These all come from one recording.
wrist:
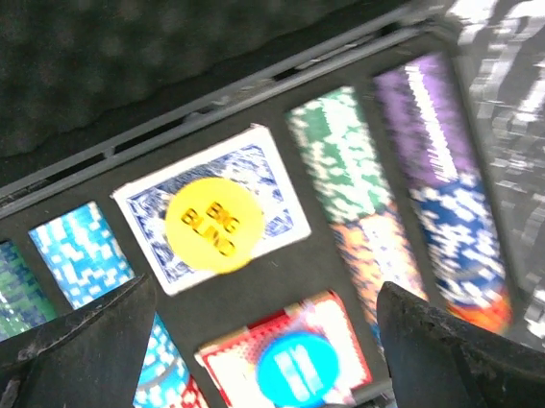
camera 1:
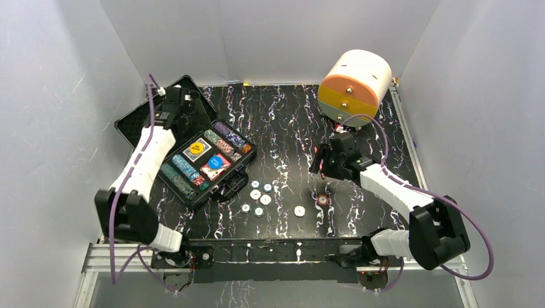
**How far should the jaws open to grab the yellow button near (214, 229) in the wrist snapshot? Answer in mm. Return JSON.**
{"estimate_mm": 52}

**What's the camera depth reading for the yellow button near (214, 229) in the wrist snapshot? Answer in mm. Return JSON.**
{"estimate_mm": 216}

